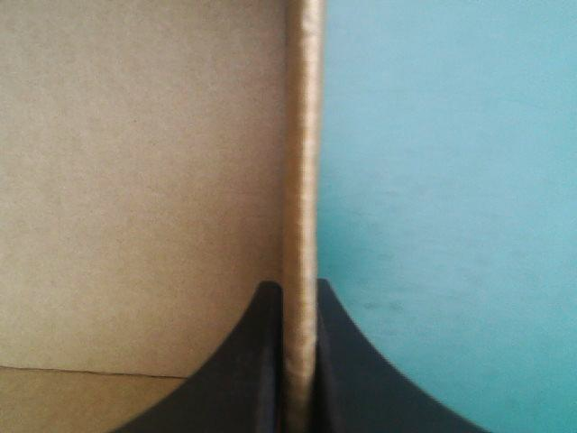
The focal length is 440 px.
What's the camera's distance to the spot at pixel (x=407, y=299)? 19.3 cm or so.
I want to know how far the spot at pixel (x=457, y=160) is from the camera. Looks like 18.9 cm.
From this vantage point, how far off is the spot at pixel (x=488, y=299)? 19.3 cm, roughly.
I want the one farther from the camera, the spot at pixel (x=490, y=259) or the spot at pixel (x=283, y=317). That would be the spot at pixel (x=490, y=259).
